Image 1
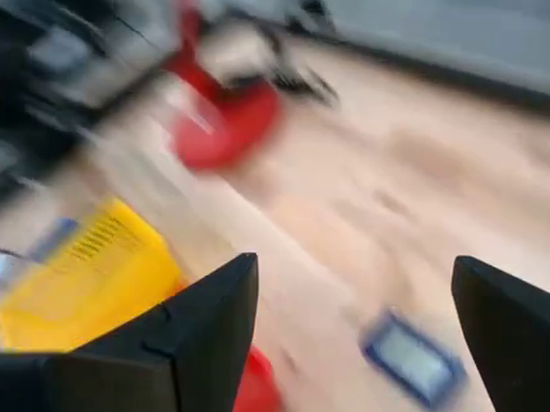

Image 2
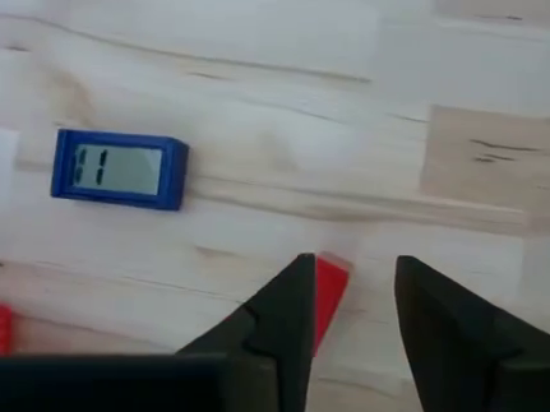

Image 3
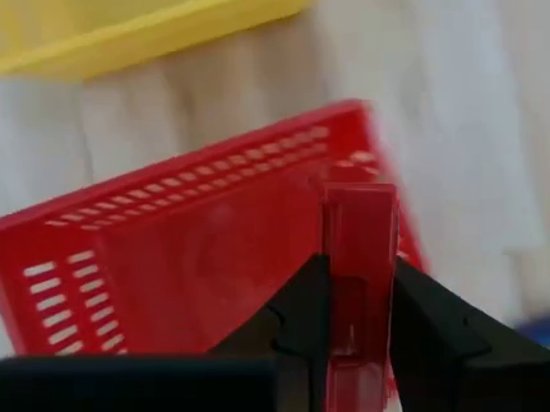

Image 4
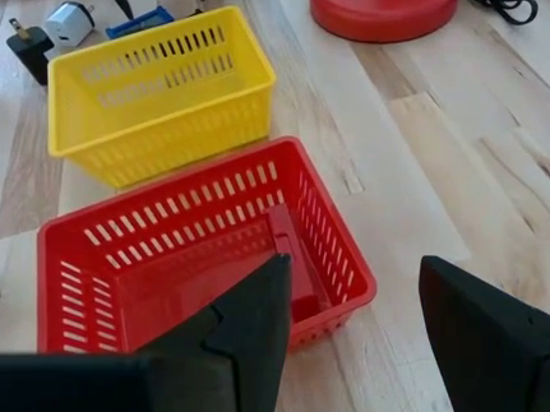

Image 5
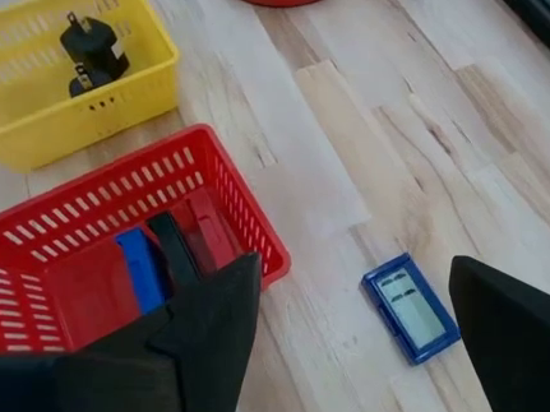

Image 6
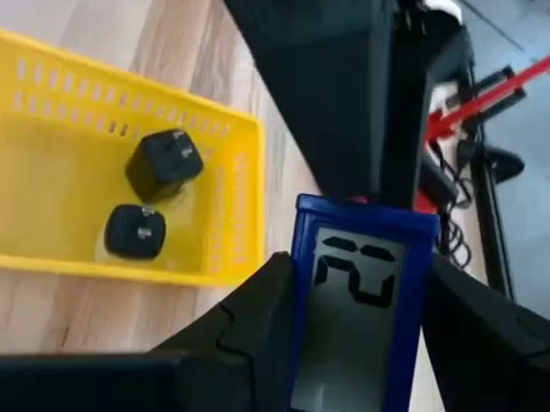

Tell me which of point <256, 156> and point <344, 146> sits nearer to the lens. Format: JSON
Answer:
{"result": "point <344, 146>"}
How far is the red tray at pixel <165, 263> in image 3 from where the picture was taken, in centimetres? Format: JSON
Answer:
{"result_cm": 20.7}
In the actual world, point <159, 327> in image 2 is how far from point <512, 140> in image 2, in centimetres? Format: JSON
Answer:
{"result_cm": 19.6}
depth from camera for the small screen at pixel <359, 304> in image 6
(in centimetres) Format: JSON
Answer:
{"result_cm": 9.2}
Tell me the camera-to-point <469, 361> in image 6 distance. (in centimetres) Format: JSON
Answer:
{"result_cm": 7.3}
